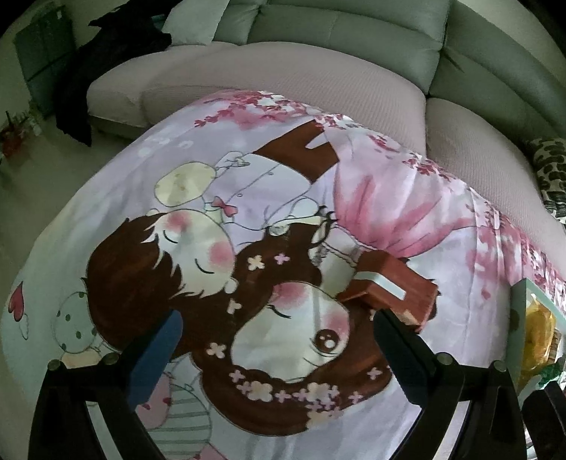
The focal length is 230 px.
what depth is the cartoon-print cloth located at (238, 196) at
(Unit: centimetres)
21.7 centimeters

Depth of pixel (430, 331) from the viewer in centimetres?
16.1 centimeters

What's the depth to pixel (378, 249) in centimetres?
18.9 centimeters

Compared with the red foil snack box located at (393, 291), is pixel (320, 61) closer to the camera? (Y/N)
N

